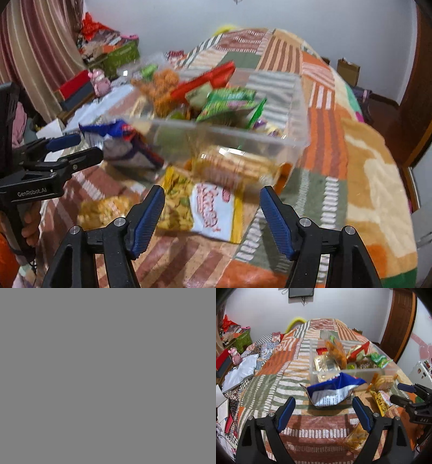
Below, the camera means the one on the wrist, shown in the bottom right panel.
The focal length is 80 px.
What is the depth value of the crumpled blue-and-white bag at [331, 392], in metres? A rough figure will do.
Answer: Maybe 0.12 m.
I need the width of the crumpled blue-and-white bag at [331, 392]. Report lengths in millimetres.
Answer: Looks like 38 mm.
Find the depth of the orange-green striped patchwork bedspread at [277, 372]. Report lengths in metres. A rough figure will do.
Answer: I'd say 0.23 m.
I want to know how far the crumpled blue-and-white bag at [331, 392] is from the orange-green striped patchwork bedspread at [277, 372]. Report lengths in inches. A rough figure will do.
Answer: 8 in
